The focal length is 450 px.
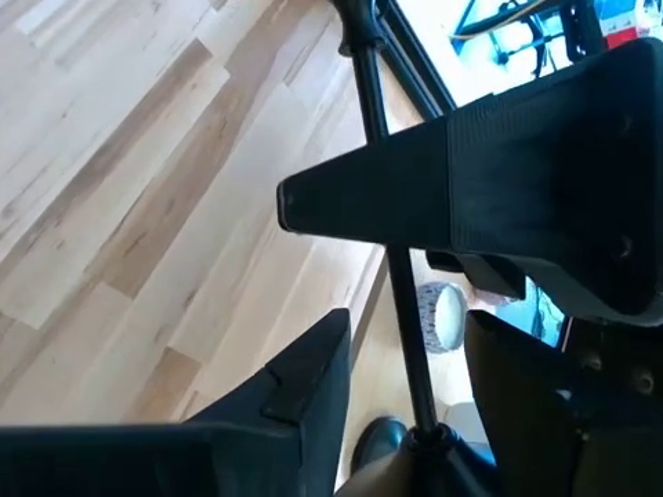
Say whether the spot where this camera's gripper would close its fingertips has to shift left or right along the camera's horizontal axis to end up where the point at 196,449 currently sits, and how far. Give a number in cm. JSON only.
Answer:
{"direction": "left", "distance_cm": 3.1}

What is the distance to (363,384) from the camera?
34.8 centimetres

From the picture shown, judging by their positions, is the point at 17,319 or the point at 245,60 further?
the point at 245,60

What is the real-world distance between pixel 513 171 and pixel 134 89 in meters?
0.374

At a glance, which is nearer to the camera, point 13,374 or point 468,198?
point 468,198

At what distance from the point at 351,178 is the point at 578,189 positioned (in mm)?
53

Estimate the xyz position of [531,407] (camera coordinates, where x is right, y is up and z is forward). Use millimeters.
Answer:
(32, -26, 70)

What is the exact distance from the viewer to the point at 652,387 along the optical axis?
12.6cm

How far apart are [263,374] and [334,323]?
0.027 metres

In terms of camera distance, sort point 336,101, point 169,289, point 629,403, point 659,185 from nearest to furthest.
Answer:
point 629,403 → point 659,185 → point 169,289 → point 336,101

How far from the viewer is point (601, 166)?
0.310ft

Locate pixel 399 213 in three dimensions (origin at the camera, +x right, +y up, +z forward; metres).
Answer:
(0.015, 0.008, 0.099)

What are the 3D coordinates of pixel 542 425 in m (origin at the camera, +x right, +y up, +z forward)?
(0.033, -0.028, 0.066)

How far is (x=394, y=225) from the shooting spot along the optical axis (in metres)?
0.099

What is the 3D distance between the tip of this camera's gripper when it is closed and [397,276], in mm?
13

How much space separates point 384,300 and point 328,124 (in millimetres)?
269

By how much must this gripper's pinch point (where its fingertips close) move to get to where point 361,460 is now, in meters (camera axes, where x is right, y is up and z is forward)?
(0.002, -0.139, 0.224)

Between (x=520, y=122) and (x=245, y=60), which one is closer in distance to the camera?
(x=520, y=122)

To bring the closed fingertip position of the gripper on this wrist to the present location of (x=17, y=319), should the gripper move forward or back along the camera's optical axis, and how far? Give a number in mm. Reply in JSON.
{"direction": "forward", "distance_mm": 217}

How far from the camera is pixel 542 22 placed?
10.595 ft

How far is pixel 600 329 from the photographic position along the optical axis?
14.5 centimetres

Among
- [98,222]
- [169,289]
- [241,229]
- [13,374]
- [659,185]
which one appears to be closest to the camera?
[659,185]

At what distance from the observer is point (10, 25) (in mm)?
333

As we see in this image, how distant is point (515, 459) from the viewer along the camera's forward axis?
0.078 meters

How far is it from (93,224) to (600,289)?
36.1 cm

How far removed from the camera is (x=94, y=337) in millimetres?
358

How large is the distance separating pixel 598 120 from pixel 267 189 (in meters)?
0.409
